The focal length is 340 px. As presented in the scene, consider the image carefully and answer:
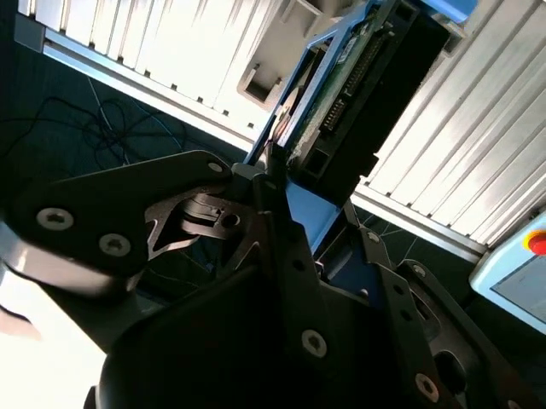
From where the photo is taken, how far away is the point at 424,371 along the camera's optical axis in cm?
7.4

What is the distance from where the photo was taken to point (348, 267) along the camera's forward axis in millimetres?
118

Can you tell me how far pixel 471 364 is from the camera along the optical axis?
92mm

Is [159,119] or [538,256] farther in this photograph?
[159,119]

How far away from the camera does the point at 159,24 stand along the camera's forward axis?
43.7 centimetres

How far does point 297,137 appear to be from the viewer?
0.148 meters

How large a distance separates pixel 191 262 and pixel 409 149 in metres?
1.418

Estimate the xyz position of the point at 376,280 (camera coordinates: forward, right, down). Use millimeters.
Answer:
(99, 31, 23)

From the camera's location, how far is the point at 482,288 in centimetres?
56.4

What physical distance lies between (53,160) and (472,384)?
177.4 cm

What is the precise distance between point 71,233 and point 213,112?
1.465ft

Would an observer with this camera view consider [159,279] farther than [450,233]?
Yes

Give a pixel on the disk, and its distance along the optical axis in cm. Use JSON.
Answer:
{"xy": [363, 77], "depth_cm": 11.6}

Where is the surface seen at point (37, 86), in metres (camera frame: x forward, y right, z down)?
(1.366, -0.958, -0.477)

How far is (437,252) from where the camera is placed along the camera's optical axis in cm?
162.3

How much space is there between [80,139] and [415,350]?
1.659m

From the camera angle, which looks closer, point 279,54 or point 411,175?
point 279,54

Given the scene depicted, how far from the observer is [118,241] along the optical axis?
0.072 meters
